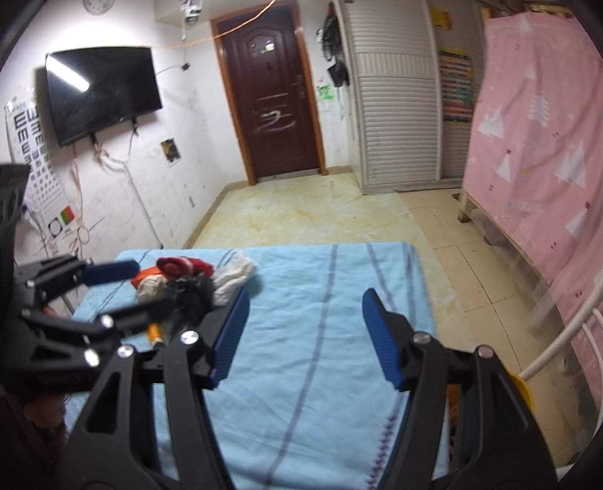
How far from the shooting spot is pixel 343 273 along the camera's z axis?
0.27 metres

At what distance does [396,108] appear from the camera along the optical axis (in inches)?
60.37

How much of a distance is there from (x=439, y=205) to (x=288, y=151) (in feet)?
5.42

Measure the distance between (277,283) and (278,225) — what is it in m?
1.57

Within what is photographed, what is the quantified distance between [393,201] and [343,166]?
2.836 ft

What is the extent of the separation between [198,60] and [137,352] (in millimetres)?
2746

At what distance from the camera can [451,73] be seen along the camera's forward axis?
130.4 cm

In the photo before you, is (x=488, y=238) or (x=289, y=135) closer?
(x=488, y=238)

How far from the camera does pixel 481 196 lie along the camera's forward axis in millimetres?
1137

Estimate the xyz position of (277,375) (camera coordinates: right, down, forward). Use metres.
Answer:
(-0.026, 0.126, 0.185)

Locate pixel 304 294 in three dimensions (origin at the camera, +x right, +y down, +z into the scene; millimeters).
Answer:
(-1, 65, 259)

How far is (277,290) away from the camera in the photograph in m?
0.27

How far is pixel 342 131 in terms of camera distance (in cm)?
223.9

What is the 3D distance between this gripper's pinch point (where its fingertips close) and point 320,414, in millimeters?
110

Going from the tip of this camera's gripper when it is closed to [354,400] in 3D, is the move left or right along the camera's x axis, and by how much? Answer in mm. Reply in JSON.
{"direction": "right", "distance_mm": 39}

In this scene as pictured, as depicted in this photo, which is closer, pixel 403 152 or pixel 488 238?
pixel 488 238

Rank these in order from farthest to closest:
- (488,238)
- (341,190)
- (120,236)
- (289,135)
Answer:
(289,135), (341,190), (488,238), (120,236)

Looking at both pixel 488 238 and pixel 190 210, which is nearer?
pixel 488 238

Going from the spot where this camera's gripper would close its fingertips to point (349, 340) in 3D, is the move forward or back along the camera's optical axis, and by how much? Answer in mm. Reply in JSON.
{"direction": "forward", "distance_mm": 74}

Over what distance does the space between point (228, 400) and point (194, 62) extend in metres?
2.77

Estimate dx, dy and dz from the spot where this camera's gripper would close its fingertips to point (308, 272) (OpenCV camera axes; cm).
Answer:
(0.3, 0.6, 15.4)

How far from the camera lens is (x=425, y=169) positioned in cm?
182.9

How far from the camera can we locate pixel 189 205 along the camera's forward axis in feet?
5.95

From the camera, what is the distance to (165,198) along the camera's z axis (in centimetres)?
148.4

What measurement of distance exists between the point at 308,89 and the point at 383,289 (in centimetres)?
232.8

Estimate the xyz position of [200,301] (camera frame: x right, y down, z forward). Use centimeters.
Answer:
(-11.8, 7.2, 23.7)

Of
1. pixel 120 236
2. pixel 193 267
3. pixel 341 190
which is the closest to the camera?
pixel 193 267
